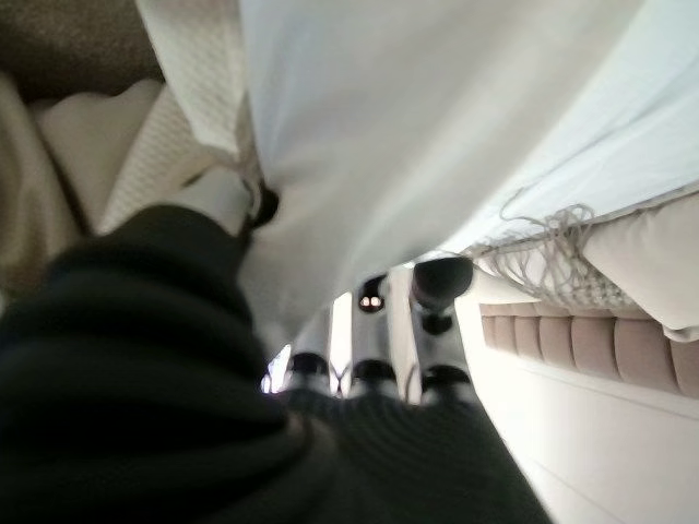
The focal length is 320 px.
Question: If I'm looking through this camera, how far away is the spot at <486, 227>?
Options: 44 centimetres | 61 centimetres | 120 centimetres | 86 centimetres
Answer: 86 centimetres

